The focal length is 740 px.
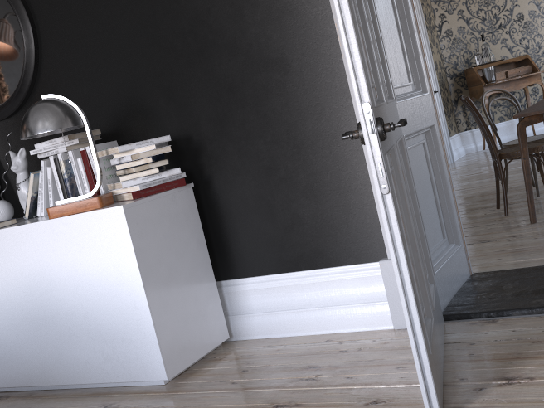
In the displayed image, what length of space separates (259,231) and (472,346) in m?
1.26

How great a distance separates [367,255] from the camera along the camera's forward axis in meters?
3.55

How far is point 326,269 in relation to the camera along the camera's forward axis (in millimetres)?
3665

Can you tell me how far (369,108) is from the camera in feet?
7.57

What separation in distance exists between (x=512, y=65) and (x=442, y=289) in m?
7.72

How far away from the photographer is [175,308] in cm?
356

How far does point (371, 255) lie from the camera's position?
3541 millimetres

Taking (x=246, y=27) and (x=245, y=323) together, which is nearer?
(x=246, y=27)

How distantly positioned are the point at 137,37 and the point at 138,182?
32.7 inches

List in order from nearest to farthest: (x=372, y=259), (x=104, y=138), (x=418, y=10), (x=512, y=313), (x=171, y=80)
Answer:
(x=512, y=313)
(x=372, y=259)
(x=171, y=80)
(x=104, y=138)
(x=418, y=10)

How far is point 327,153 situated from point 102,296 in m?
1.27

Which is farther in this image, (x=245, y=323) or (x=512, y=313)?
(x=245, y=323)

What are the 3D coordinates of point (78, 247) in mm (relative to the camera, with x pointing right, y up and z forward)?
(-921, -207, 3530)

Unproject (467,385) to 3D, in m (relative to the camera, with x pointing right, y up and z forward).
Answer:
(0.71, -0.66, 2.68)

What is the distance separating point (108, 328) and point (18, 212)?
143 cm

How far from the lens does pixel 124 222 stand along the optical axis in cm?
336

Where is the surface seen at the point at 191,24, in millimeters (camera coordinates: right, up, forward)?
(-407, 916, 3743)

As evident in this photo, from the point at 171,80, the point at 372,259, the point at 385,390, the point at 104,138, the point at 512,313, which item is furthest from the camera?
the point at 104,138

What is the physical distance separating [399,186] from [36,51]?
98.0 inches

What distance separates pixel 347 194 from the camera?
139 inches

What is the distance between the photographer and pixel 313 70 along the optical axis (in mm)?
3482

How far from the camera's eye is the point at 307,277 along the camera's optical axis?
371 centimetres

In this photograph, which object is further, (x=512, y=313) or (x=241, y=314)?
(x=241, y=314)
